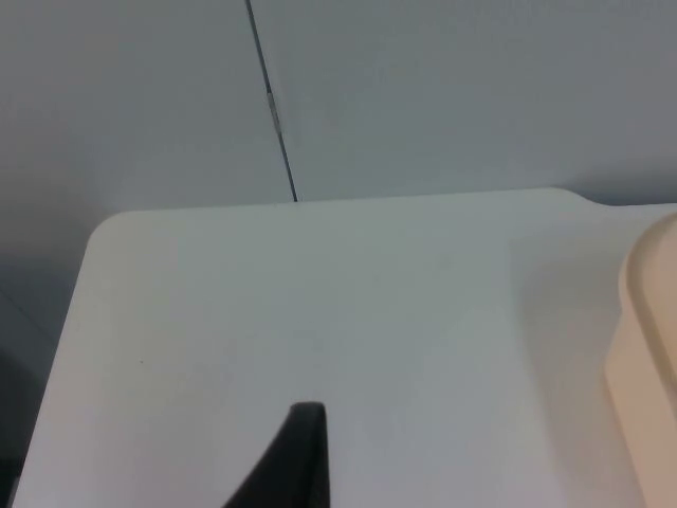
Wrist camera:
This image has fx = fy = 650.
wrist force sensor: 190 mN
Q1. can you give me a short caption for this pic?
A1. a white table against a grey wall, with a beige rounded object peeking in from the right.

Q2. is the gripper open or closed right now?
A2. can't tell from this view

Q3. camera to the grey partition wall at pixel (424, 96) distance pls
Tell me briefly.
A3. About 22.4 inches from the camera.

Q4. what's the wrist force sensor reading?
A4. 190 mN

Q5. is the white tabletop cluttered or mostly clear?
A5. it's mostly clear.

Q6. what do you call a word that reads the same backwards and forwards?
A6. a palindrome

